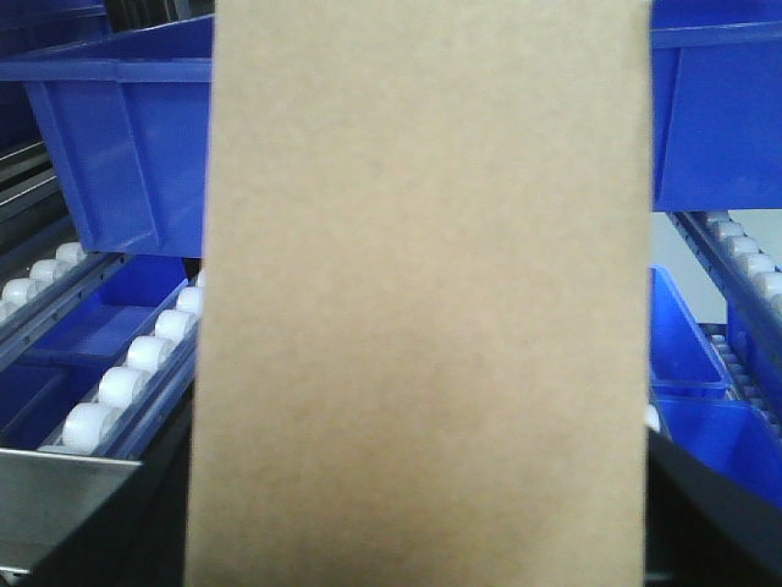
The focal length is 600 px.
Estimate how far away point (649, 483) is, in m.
0.086
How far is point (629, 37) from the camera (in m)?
0.072
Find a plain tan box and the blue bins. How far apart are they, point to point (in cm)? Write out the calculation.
Plain tan box: pixel (422, 295), depth ≈ 7.4 cm
Blue bins: pixel (124, 147), depth ≈ 49.4 cm
Difference in the image plane ≈ 24.5 cm
Depth difference = 49.4 - 7.4 = 42.0 cm
Straight-line distance = √(difference in the image plane² + depth difference²) = √(24.5² + 42.0²) = 48.6 cm
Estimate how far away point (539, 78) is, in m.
0.073
